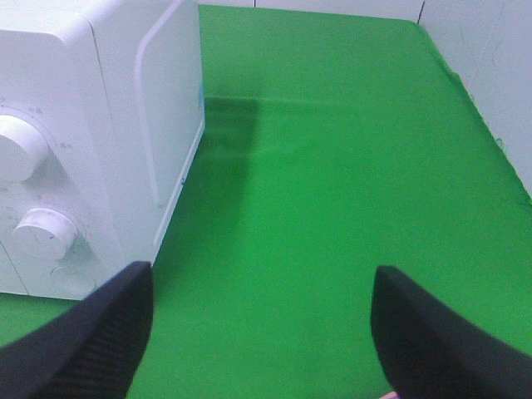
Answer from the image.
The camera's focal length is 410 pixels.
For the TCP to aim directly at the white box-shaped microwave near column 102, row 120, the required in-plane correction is 3.9 inches left and 0.7 inches up.
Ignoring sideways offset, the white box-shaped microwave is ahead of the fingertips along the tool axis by 6.3 inches.
